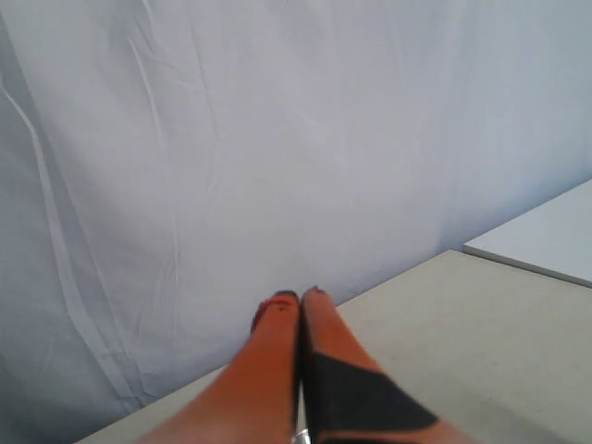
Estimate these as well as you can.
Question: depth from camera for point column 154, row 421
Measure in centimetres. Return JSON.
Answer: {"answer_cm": 69.4}

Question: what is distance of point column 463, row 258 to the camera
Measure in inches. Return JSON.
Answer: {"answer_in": 41.1}

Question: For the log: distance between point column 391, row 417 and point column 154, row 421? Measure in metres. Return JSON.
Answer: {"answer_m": 0.734}

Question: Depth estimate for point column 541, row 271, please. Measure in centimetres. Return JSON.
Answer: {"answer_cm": 93.4}

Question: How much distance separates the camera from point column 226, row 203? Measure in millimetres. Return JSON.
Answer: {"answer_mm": 770}

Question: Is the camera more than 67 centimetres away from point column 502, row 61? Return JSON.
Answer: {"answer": true}

